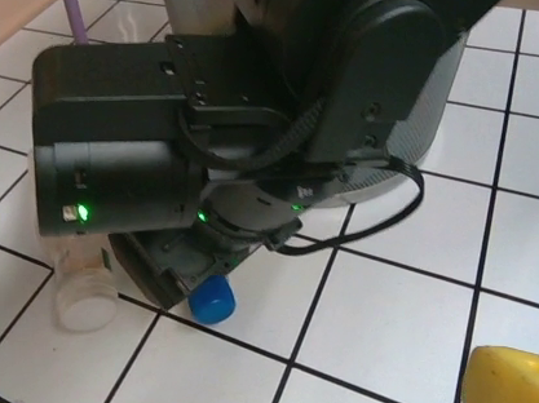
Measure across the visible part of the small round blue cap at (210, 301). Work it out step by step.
Real span: about 3.0 cm
Edge pixels: (190, 311), (232, 292)
Apparent span = sqrt((232 - 190)^2 + (311 - 292)^2) = 46 px
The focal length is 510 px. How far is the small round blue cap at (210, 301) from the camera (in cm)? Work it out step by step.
Depth = focal length * real span / apparent span = 510 * 3.0 / 46 = 33.3 cm
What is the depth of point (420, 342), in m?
0.332
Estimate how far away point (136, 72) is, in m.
0.174
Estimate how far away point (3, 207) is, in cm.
46.5
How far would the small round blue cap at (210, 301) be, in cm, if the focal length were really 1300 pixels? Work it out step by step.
Depth = focal length * real span / apparent span = 1300 * 3.0 / 46 = 84.8 cm
